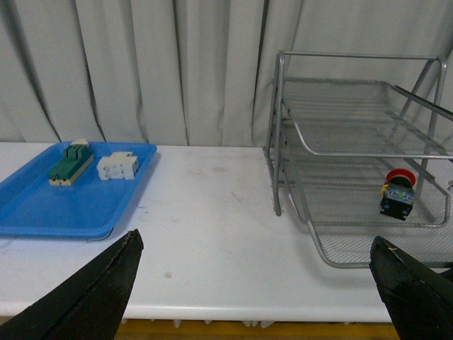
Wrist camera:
Suppose this picture is shown in a mirrored, selfie-style preview. Does the white terminal block at (118, 166) appear on the left or right side of the red-capped button at (398, 192)?
right
If you were aiming the camera, would you swing it right or left to put the blue plastic tray at (78, 202) dead centre?
left
Suppose the white terminal block at (118, 166) gets packed so it sits right over the red-capped button at (398, 192). In the photo, does the white terminal block at (118, 166) move left or right?
right
